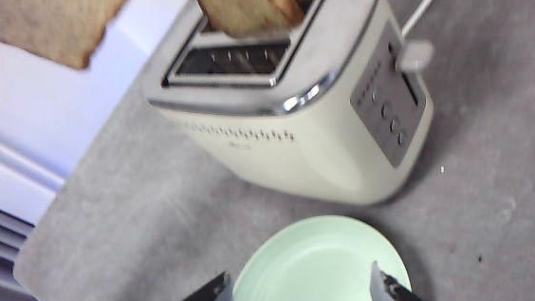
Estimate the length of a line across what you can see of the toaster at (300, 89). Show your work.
Actual size ≈ 28.5 cm
Endpoints: (143, 89), (426, 89)
Apparent size = 426 - 143 = 283 px
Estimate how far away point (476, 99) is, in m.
0.450
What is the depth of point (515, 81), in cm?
43.6
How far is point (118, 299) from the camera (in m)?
0.594
